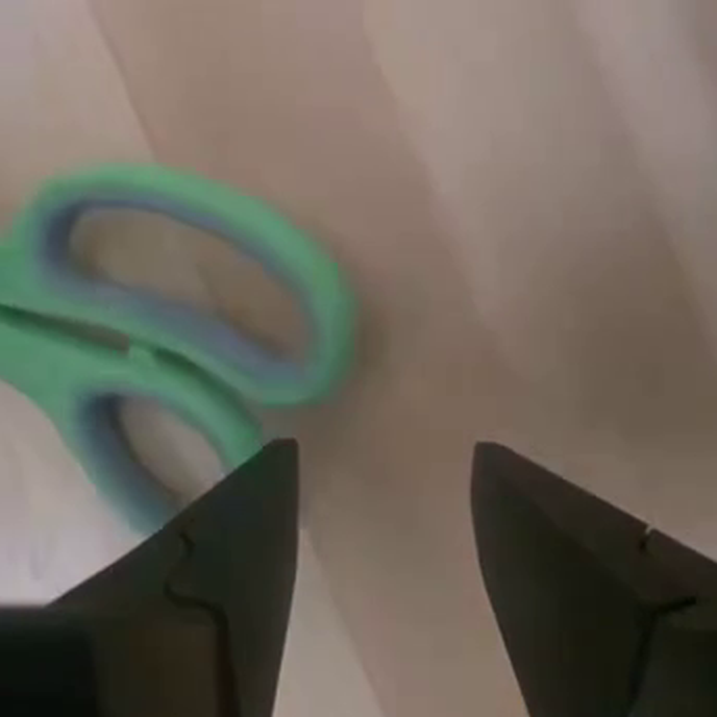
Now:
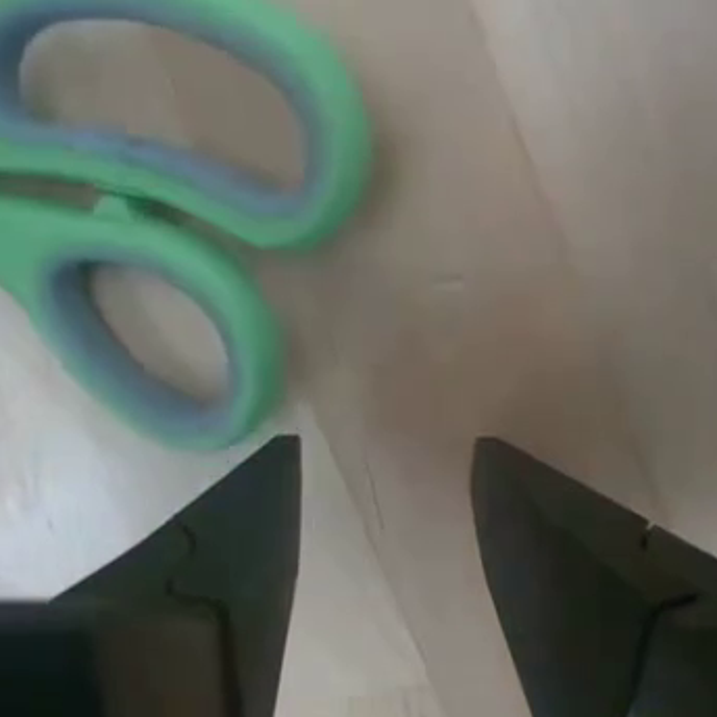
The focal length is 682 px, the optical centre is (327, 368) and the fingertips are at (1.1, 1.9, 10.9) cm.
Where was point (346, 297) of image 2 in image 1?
[337, 443]
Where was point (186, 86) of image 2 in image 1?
[205, 268]
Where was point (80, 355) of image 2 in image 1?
[105, 471]
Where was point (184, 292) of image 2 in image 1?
[198, 431]
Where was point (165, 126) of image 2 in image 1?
[187, 298]
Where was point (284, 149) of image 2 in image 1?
[286, 325]
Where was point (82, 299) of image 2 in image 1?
[110, 426]
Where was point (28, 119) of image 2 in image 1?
[75, 278]
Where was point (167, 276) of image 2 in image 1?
[184, 416]
